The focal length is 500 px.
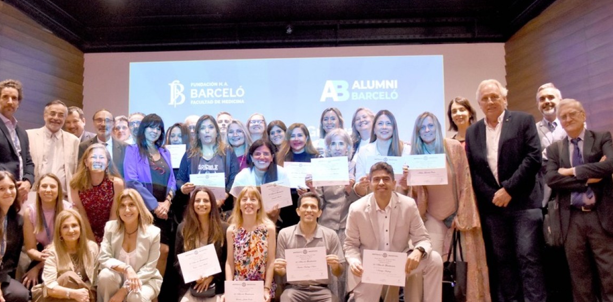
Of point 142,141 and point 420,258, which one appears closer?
point 420,258

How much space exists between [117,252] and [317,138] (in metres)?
4.39

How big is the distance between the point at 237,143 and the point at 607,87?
4.26m

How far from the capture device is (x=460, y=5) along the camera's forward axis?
8143mm

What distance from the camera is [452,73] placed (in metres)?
8.43

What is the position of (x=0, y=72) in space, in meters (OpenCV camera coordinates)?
(-4.06, -1.05, 6.40)

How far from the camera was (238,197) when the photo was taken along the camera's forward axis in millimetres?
4368

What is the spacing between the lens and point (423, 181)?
167 inches

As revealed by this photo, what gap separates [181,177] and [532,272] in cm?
325

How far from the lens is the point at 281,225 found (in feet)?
16.0

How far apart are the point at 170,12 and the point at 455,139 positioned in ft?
17.3

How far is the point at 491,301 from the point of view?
4.27 meters

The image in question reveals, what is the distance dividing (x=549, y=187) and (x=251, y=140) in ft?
9.94

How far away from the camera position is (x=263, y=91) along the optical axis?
26.6 feet

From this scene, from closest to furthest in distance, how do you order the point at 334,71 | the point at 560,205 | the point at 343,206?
the point at 560,205, the point at 343,206, the point at 334,71

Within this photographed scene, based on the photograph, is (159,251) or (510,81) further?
(510,81)

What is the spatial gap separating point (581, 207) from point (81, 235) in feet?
12.6

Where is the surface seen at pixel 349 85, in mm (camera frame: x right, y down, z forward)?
(676, -1058, 8124)

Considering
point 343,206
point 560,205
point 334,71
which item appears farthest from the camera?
point 334,71

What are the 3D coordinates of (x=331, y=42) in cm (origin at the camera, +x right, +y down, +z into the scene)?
(40, -183, 849)

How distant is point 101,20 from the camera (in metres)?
8.20

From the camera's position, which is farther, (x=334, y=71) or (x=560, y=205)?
(x=334, y=71)

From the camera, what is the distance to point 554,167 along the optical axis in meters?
3.97
